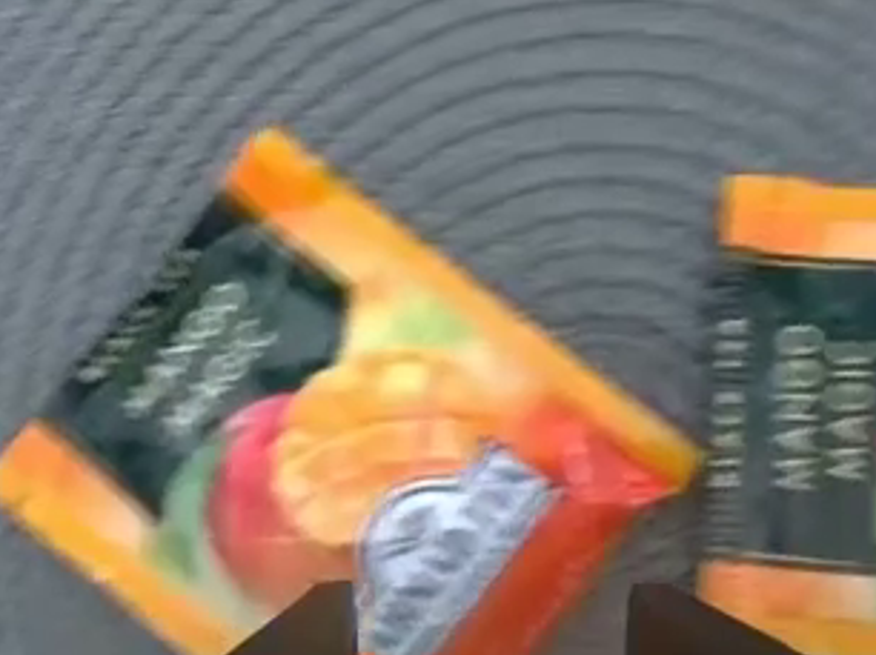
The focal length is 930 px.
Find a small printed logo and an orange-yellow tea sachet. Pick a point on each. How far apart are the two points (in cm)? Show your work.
Small printed logo: pixel (450, 527), depth ≈ 12.3 cm
Orange-yellow tea sachet: pixel (322, 424), depth ≈ 12.9 cm
Offset across the image ≈ 2.2 cm
Depth offset = 12.9 − 12.3 = 0.6 cm
Straight-line distance = √(offset across the image² + depth offset²) = √(2.2² + 0.6²) = 2.3 cm
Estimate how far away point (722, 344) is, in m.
0.127
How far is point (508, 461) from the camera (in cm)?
12.4
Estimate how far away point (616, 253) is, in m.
0.132
